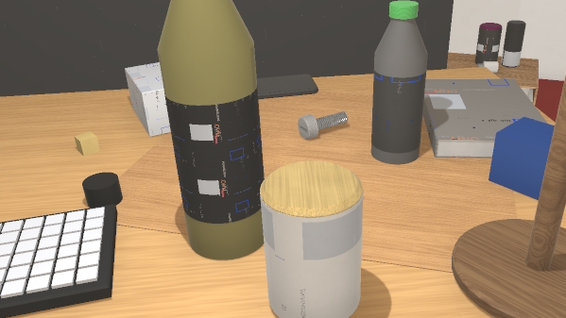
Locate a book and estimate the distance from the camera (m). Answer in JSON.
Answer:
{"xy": [472, 114], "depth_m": 0.673}

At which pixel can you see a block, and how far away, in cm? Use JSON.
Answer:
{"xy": [522, 156], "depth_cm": 53.5}

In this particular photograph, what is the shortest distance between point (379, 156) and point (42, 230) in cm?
36.7

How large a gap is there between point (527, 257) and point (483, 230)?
53 millimetres

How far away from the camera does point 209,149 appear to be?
1.398 feet

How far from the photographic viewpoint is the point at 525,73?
5.138ft

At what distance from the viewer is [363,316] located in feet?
1.345

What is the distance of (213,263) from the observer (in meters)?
0.477

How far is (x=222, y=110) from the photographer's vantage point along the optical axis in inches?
16.23

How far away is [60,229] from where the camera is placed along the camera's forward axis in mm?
505

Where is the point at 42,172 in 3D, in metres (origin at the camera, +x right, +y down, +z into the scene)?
(-0.288, 0.016, 0.646)

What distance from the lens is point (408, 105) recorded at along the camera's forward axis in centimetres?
58.3

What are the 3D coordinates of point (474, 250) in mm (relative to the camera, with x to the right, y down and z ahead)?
(165, 79, 450)

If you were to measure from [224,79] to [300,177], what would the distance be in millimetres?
94

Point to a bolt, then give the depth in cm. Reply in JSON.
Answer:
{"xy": [313, 125], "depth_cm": 67.2}

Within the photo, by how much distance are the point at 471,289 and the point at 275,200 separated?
17.8cm

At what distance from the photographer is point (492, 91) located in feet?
2.429

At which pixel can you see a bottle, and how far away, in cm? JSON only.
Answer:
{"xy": [399, 88], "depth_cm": 57.4}
